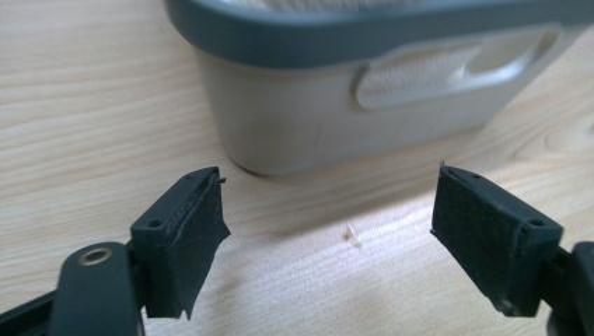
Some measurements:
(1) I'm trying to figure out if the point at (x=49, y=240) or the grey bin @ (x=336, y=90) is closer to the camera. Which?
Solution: the grey bin @ (x=336, y=90)
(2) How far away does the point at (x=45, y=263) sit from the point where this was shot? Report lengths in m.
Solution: roughly 0.13 metres
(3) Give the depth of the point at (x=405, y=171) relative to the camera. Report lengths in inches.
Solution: roughly 7 inches
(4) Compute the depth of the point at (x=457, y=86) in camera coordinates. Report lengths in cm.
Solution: roughly 13 centimetres
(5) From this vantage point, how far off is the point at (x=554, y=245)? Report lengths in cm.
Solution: roughly 6 centimetres
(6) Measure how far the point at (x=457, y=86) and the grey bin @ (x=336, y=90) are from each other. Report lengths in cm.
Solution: roughly 6 centimetres
